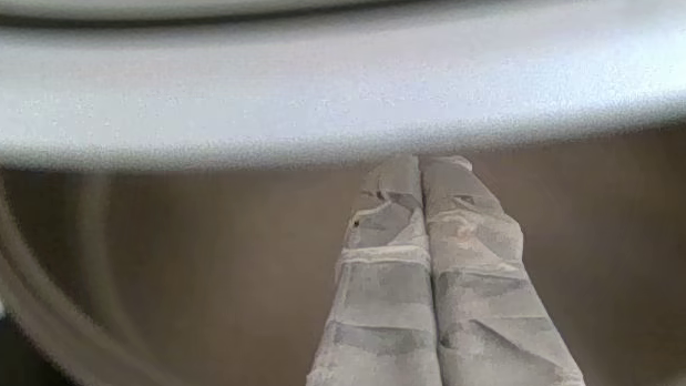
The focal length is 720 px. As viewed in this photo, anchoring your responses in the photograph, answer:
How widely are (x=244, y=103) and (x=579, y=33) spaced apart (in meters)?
0.049

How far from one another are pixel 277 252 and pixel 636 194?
161mm

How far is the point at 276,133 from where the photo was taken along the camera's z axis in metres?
0.106

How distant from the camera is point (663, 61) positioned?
0.324 ft

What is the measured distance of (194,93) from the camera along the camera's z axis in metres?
0.111

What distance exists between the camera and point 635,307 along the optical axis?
28.5 cm

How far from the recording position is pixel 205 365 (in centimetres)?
27.4

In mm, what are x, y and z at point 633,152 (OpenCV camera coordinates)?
(133, -18, 328)

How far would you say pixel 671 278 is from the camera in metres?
0.291

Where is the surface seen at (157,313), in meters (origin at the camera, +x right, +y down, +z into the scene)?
(-0.073, 0.048, 0.286)

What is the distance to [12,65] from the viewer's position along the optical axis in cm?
12.4

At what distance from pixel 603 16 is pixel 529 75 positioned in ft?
0.049

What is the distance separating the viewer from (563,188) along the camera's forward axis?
32.3cm

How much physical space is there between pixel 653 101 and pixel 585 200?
232mm

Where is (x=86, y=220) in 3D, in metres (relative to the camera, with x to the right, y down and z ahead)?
(-0.103, 0.011, 0.293)

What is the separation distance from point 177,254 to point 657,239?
20.5 centimetres

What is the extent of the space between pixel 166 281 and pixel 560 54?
0.230 metres

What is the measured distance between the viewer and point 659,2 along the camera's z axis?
10.3cm
